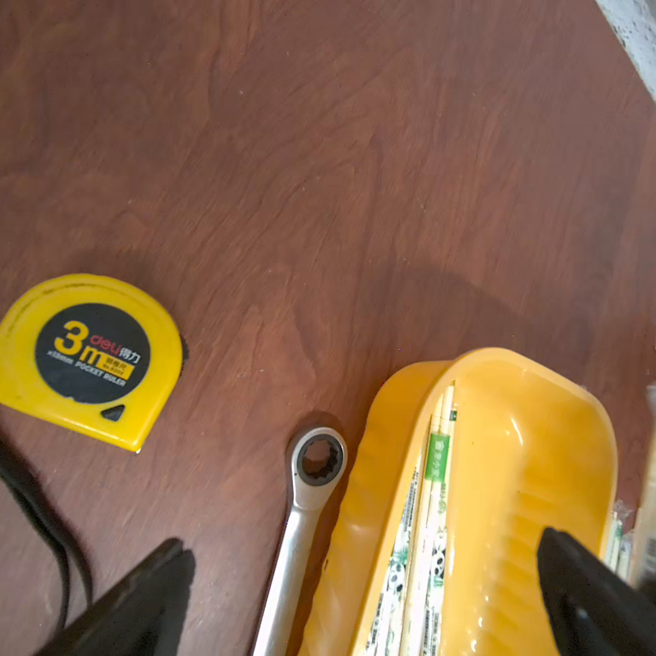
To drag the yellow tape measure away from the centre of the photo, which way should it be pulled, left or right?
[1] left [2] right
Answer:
[1]
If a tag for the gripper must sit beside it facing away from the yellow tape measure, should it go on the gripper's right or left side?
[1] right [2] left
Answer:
[1]
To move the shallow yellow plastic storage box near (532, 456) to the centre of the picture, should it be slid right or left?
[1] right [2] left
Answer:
[2]
